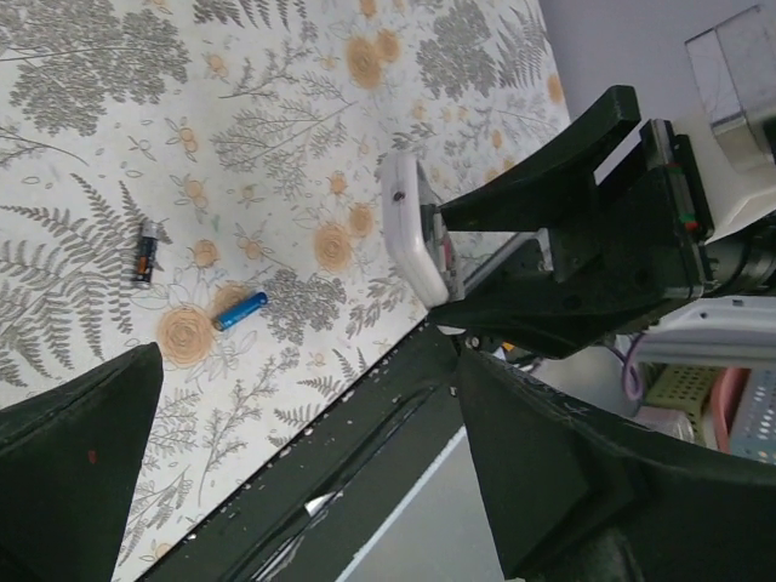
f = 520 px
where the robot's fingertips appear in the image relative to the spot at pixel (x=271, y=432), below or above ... above
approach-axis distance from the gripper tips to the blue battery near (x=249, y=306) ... 5.9 inches
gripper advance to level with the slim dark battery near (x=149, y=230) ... 6.4 inches
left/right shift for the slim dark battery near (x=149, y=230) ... 4.1 inches left
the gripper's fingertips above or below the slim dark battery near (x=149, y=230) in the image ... below
